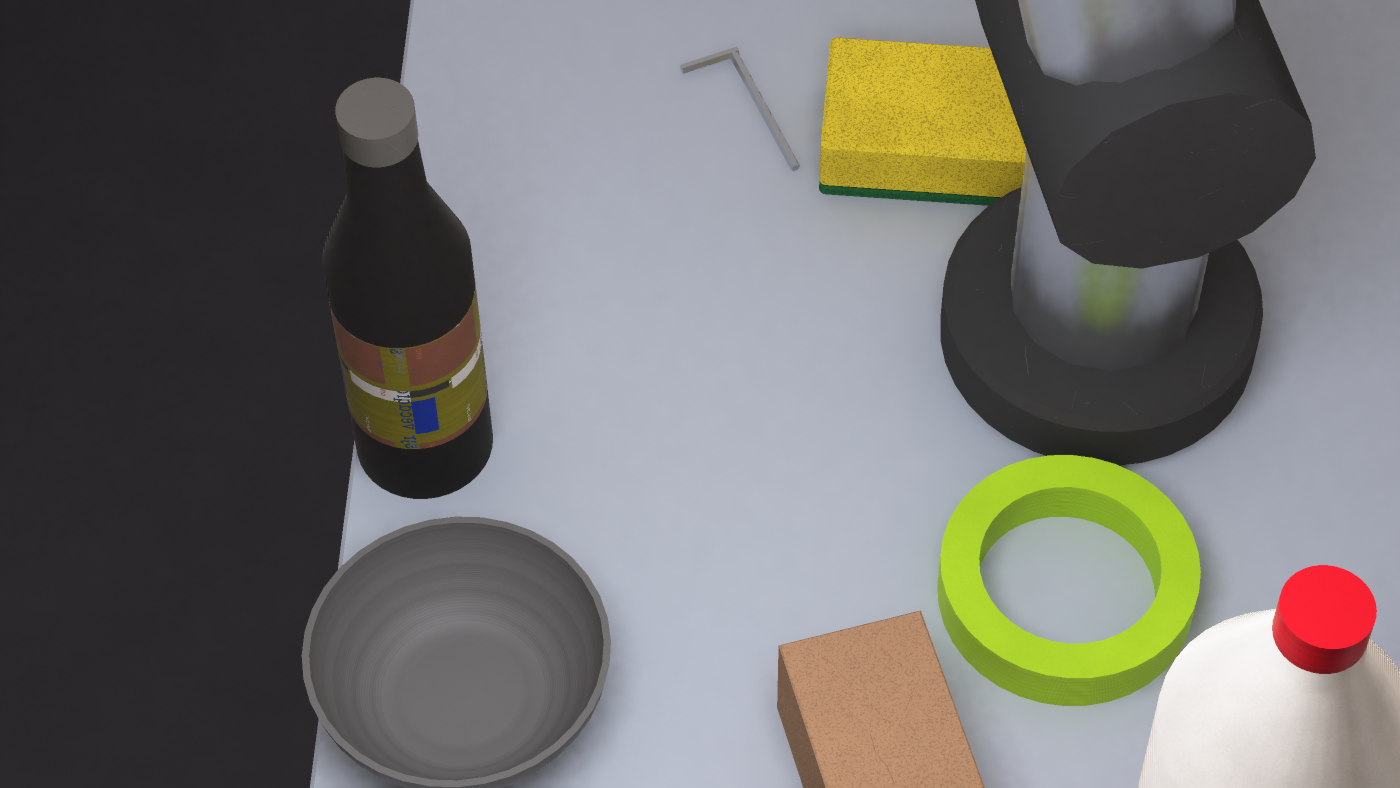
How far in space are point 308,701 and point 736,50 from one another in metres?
0.773

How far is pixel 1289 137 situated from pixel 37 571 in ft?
3.940

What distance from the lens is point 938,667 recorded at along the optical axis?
1260 mm

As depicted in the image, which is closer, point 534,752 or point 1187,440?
point 534,752

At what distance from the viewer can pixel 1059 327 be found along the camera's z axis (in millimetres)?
1349

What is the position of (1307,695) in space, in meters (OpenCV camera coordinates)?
(0.191, 0.095, 0.993)

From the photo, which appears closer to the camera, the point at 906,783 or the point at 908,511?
the point at 906,783

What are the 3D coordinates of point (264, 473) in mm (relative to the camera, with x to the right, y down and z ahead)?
(-306, 56, 2223)

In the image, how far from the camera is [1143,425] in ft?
4.428

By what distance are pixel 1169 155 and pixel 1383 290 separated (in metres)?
0.256

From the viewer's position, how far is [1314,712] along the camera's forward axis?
3.265 ft

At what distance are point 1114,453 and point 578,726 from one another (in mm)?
271

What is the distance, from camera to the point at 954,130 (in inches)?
56.46

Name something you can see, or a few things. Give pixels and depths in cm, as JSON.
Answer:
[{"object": "hex key", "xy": [753, 93], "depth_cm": 148.9}, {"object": "bowl", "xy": [456, 654], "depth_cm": 132.3}]

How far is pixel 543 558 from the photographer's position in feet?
4.313

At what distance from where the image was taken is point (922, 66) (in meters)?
1.455

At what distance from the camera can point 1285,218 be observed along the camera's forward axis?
1450mm

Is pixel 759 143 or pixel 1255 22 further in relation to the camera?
pixel 759 143
